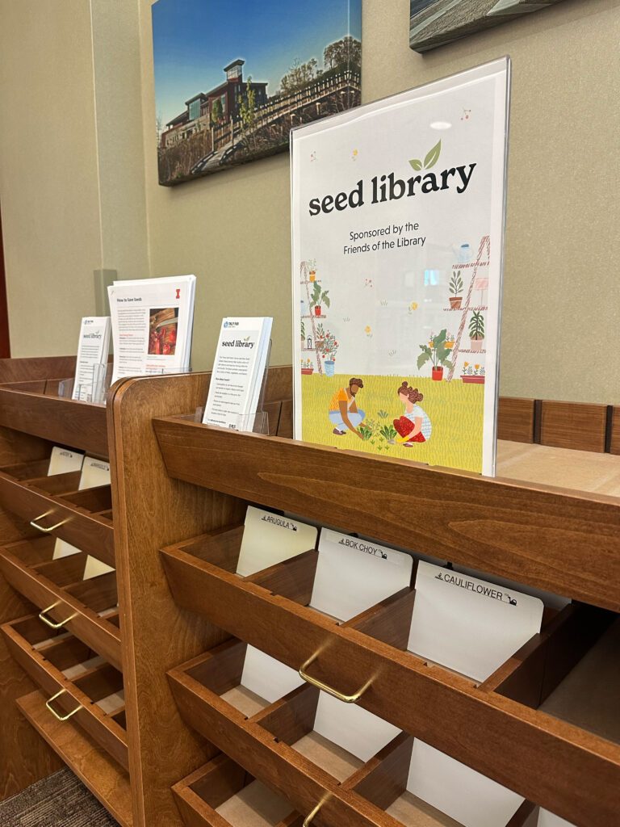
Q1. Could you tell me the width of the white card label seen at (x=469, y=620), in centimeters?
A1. About 12.0 centimeters

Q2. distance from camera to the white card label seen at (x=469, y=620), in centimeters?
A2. About 76.6 centimeters

